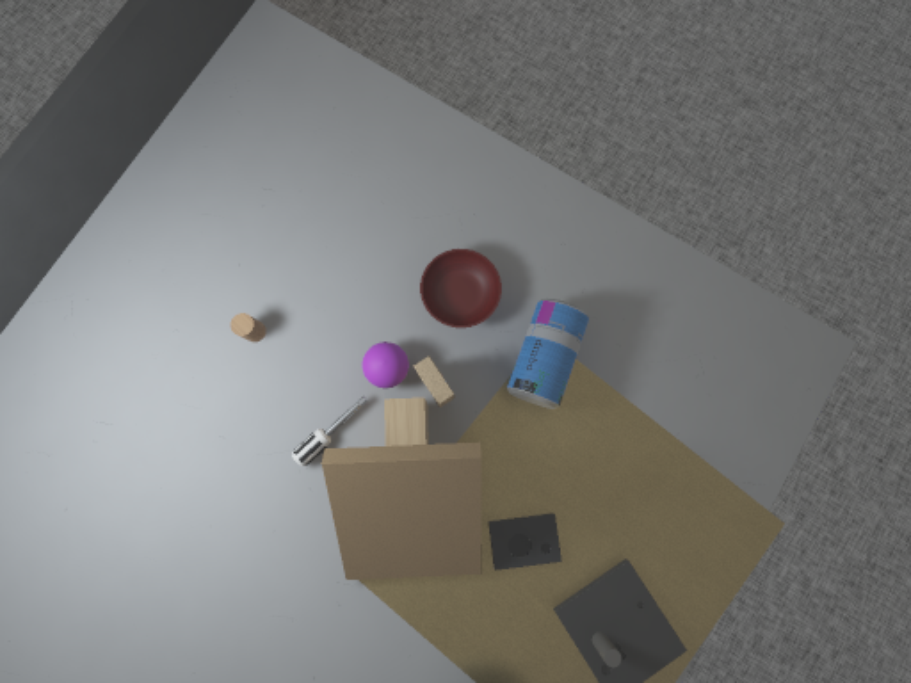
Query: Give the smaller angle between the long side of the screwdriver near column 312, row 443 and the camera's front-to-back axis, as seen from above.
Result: 43°
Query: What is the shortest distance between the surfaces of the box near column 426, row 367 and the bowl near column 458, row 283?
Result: 1.9 in
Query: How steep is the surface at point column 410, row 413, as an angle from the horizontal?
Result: 0°
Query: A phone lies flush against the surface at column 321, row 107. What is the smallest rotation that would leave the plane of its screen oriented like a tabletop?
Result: 0°
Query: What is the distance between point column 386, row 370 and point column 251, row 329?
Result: 6.7 in
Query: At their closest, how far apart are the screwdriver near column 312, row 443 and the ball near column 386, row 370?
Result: 0.8 in
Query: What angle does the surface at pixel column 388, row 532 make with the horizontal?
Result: 43°
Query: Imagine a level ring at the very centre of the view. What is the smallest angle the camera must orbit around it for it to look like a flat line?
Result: 81°
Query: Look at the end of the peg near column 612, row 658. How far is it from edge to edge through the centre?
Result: 0.7 in
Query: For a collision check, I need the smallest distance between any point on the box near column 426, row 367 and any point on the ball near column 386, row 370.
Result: 0.4 in
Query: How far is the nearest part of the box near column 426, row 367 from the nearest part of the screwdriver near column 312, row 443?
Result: 2.7 in
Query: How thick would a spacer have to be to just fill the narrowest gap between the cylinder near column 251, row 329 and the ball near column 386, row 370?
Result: 5.3 in
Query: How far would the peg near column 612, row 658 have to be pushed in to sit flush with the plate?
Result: 2.1 in
